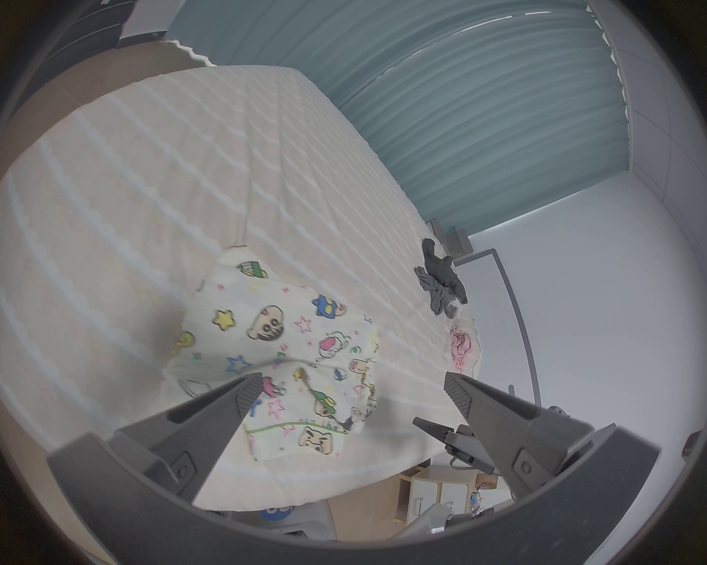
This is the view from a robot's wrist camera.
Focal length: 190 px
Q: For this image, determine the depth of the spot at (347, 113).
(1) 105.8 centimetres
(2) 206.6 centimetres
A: 1
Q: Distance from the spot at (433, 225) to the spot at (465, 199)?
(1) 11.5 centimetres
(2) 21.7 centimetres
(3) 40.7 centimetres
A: 3
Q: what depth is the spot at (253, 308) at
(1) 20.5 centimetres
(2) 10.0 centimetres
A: 1
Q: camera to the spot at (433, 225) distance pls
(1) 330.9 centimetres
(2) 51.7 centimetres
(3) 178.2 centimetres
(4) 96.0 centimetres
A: 3
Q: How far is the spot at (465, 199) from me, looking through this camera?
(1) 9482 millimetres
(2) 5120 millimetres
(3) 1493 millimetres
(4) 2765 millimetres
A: 3
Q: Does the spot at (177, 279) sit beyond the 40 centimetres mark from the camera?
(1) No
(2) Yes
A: 1
